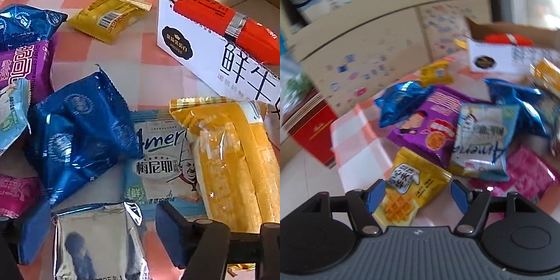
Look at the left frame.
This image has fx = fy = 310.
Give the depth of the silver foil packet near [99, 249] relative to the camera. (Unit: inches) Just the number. 6.7
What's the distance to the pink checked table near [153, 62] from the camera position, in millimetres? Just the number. 306
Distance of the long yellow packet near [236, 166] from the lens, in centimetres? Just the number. 18.3
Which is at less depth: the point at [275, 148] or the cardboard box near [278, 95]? cardboard box near [278, 95]
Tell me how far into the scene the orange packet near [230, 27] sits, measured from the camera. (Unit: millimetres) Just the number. 226
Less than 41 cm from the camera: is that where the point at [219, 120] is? yes
